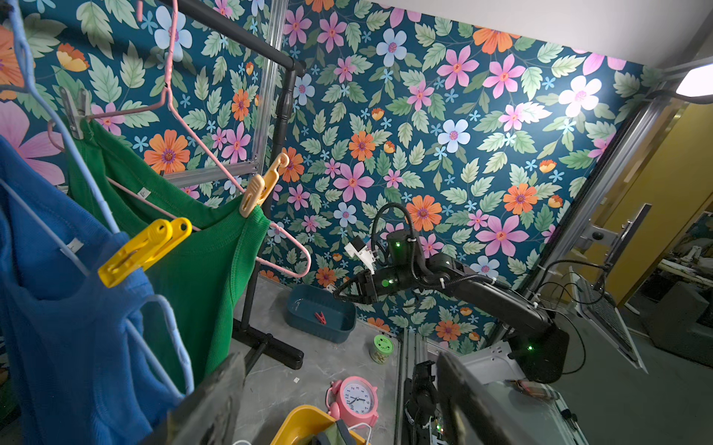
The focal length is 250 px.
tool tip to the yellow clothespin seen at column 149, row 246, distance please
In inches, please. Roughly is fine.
5 in away.
